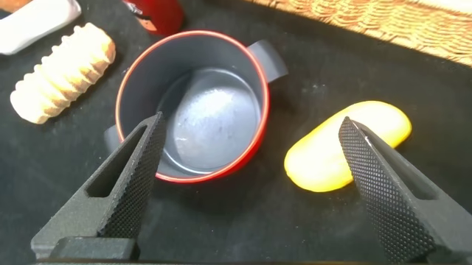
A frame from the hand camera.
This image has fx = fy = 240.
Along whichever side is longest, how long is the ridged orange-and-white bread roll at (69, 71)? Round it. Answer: 6 in.
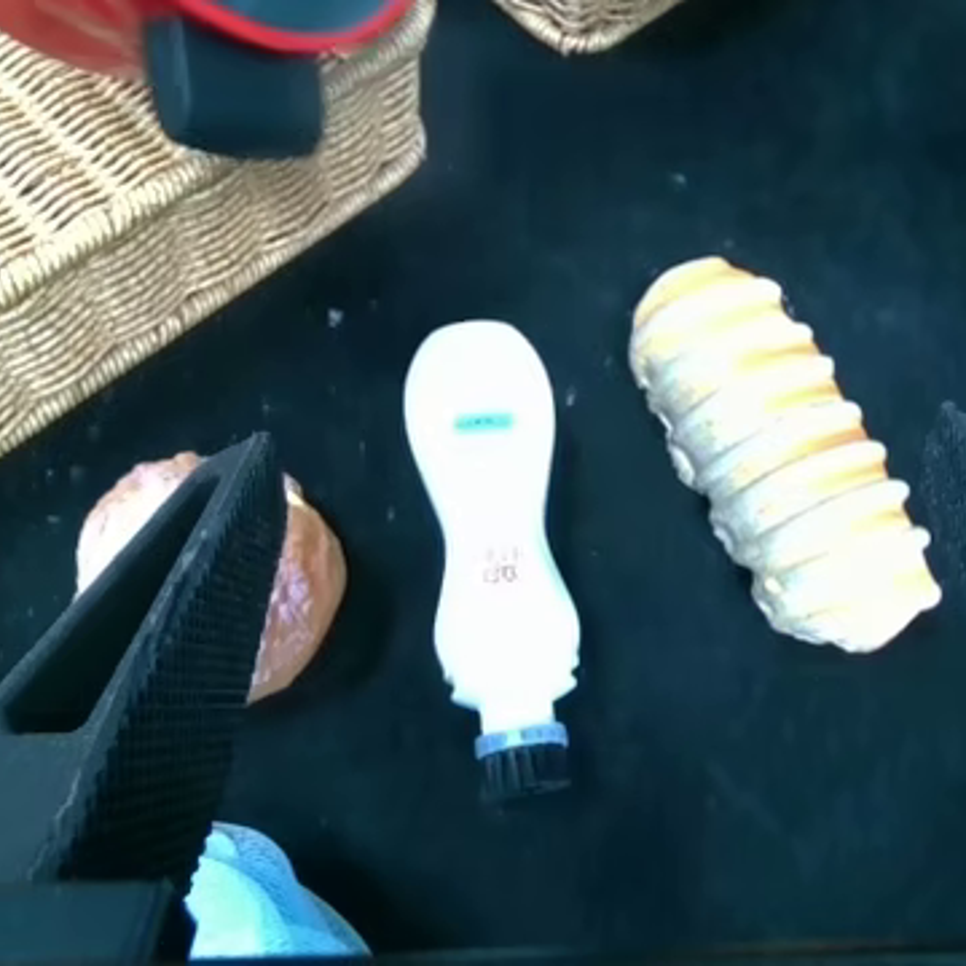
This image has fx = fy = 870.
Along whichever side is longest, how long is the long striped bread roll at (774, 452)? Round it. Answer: 6 in.
